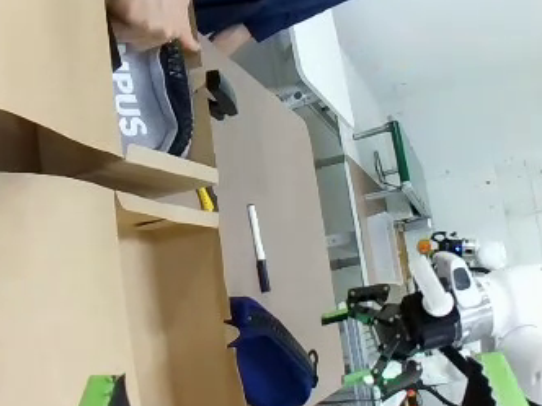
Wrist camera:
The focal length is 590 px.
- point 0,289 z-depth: 12.5 inches
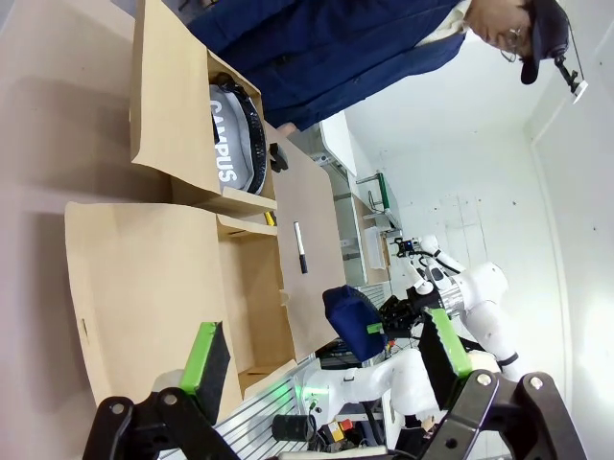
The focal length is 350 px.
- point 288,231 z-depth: 33.9 inches
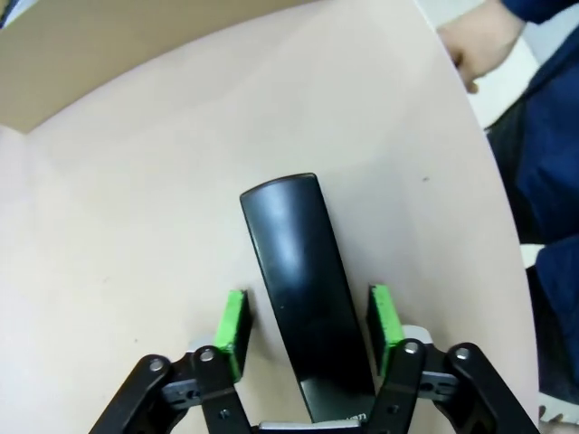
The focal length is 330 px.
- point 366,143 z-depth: 6.4 inches
